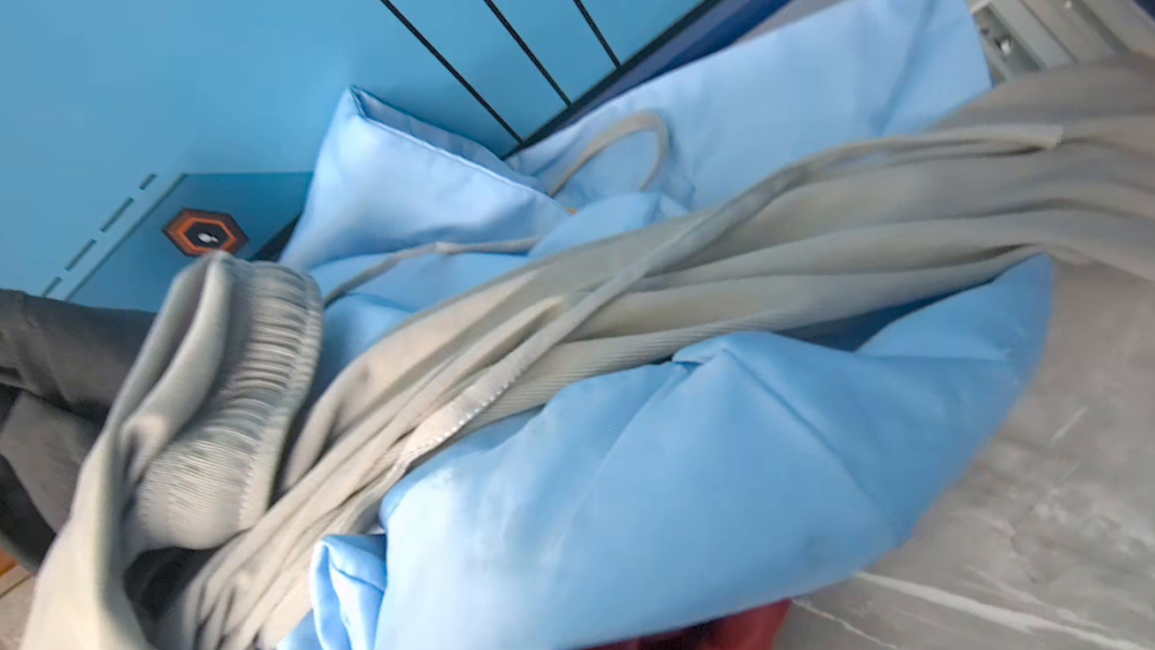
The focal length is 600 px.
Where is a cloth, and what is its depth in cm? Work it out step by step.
Position in the image: (31, 389)
Endpoints: (12, 556), (59, 301)
Size in the image = √((59 − 12)² + (556 − 301)²) = 259 px
Actual size ≈ 10.2 cm
Depth = focal length × actual size ÷ size in the image = 600 × 10.2 ÷ 259 = 23.6 cm
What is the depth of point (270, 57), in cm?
29.8
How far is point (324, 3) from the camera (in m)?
0.284
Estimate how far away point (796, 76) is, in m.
0.289
